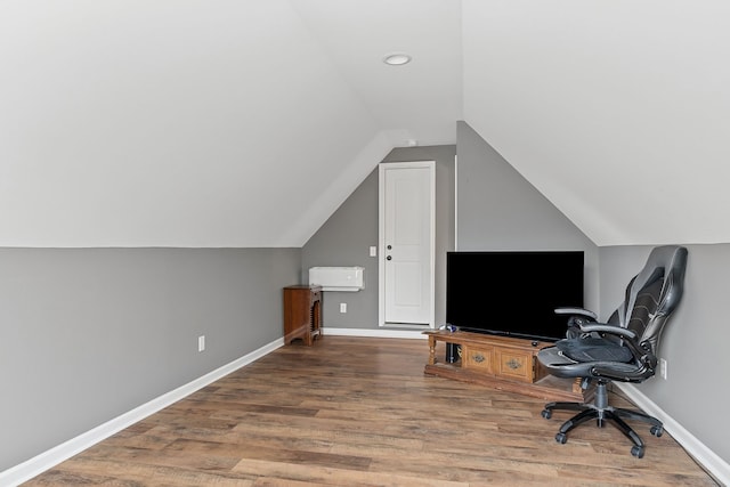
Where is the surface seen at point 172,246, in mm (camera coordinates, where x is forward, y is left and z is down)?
(3510, 1390, 25)

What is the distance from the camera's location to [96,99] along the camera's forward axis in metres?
2.02

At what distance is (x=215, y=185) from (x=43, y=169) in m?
1.24

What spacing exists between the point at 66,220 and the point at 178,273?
1.17 meters

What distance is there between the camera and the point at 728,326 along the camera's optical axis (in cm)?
235

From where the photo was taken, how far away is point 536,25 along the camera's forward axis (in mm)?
2010

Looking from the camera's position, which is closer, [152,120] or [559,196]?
[152,120]

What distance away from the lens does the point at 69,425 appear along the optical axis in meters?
2.59

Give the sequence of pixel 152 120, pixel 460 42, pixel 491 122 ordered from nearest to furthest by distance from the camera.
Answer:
pixel 152 120 < pixel 460 42 < pixel 491 122

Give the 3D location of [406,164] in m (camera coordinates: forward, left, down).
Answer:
(5.78, -0.50, -0.94)

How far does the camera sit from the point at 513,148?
12.7 ft

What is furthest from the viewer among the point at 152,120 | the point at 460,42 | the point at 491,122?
the point at 491,122

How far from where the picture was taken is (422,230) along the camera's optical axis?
5.77 meters

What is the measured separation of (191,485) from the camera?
2.28 m

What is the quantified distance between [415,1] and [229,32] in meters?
0.93

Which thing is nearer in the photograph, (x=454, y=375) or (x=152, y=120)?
(x=152, y=120)

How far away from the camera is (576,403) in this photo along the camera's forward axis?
10.5 ft

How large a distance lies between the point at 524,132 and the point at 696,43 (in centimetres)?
190

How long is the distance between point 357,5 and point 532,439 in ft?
8.45

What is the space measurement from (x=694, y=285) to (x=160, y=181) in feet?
10.0

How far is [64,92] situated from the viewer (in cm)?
188

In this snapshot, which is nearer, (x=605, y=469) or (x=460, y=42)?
(x=605, y=469)

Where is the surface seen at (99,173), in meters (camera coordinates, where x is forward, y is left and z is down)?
(2.38, 1.30, -0.34)
